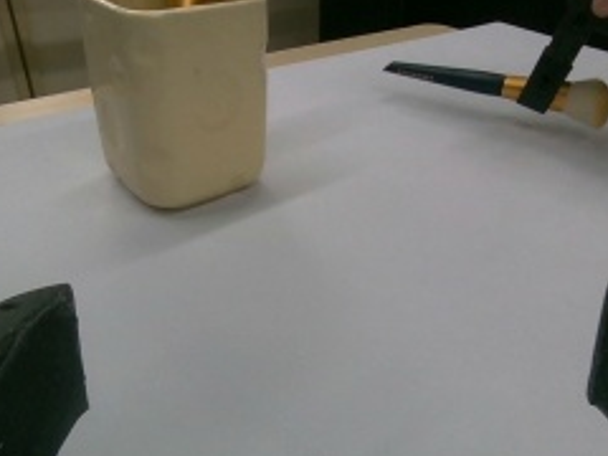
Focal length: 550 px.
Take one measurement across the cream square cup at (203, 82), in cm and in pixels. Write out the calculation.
Physical size ≈ 9.3 cm
Opposite edges: (96, 98), (264, 74)
Apparent size = √((264 − 96)² + (98 − 74)²) = 170 px
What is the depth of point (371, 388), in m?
0.219
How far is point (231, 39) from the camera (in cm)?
27.5
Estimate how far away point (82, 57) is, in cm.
147.1
